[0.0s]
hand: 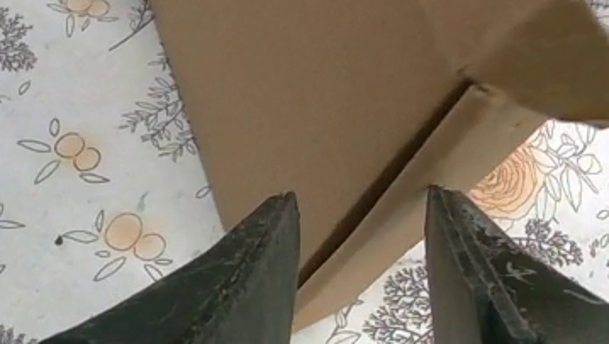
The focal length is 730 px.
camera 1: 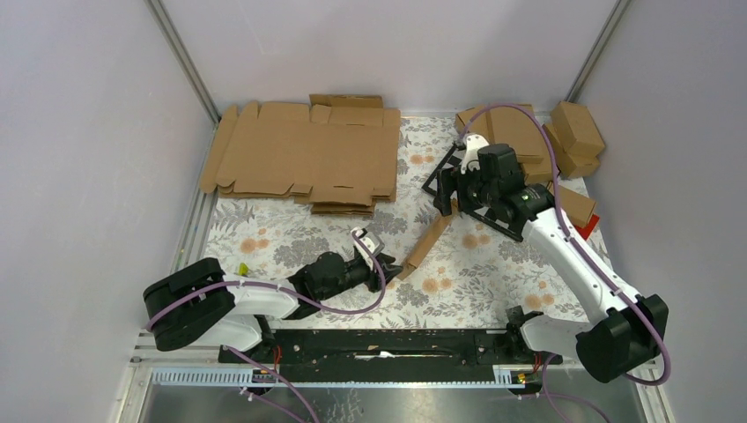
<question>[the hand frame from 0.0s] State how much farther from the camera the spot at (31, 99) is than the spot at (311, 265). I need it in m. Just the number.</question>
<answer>0.06</answer>
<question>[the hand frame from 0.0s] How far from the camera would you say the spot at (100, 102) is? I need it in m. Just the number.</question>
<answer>0.26</answer>
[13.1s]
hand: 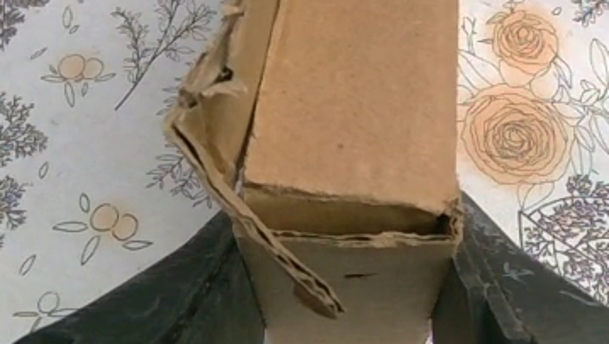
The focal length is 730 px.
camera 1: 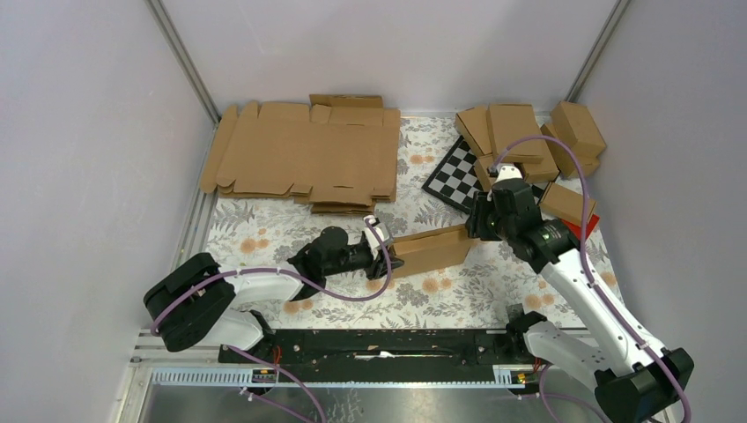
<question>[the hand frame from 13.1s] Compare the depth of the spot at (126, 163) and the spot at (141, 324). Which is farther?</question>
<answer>spot at (126, 163)</answer>
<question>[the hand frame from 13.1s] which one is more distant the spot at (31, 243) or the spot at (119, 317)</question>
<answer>spot at (31, 243)</answer>
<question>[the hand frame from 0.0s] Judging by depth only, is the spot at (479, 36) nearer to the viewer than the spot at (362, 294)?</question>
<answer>Yes.</answer>
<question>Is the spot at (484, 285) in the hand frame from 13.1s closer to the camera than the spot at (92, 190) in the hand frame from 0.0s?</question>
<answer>Yes.</answer>
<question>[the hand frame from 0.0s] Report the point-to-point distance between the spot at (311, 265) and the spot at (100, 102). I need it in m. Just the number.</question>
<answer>0.11</answer>
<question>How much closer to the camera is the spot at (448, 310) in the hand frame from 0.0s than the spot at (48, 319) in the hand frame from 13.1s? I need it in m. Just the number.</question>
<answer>0.13</answer>
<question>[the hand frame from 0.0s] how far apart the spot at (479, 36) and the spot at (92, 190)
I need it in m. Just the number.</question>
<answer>0.16</answer>
